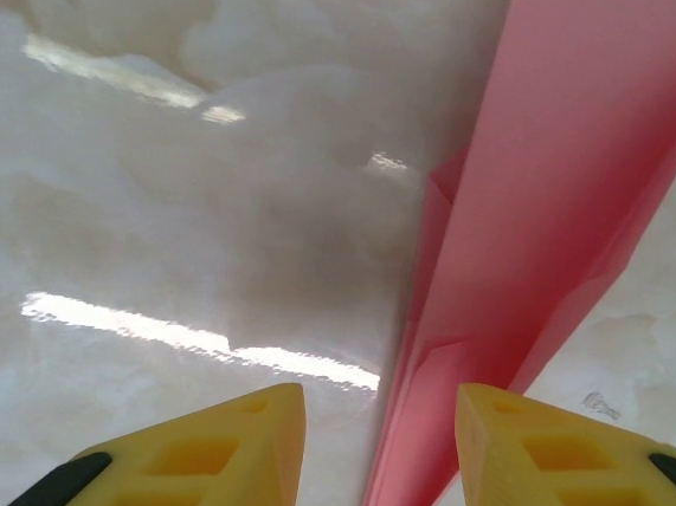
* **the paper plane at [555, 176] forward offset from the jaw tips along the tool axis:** 5cm
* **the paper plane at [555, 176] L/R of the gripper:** Right
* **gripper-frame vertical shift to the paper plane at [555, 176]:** 3cm up
